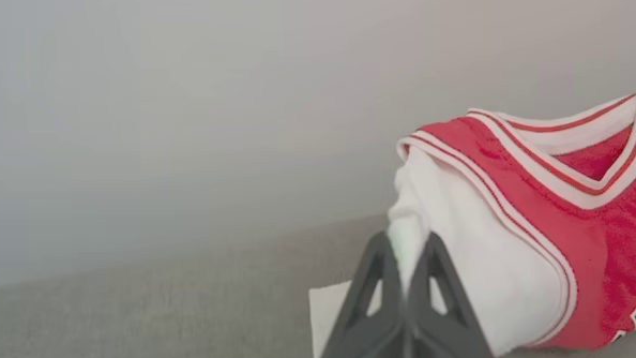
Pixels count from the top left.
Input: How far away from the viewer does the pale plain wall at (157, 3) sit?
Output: Around 342 millimeters.
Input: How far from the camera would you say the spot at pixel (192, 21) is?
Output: Around 353 millimeters.
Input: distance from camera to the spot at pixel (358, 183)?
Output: Around 473 millimeters.
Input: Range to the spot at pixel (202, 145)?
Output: Around 420 millimeters.
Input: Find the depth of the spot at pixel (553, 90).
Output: Around 436 millimeters.
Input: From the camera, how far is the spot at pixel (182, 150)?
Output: Around 422 millimeters.
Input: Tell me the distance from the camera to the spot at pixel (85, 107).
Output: Around 386 millimeters.
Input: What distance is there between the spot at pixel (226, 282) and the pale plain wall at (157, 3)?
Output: Around 177 millimeters.
